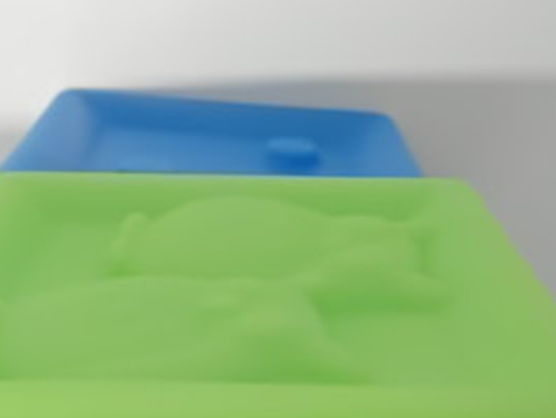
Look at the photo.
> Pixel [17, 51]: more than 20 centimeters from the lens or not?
No
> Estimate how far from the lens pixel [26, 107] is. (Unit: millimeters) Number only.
166
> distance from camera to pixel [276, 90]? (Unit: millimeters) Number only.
167
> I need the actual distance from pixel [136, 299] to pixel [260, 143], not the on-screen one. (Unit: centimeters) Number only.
7.6
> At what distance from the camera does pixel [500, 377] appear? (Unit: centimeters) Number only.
7.7
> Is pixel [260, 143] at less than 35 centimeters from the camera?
Yes
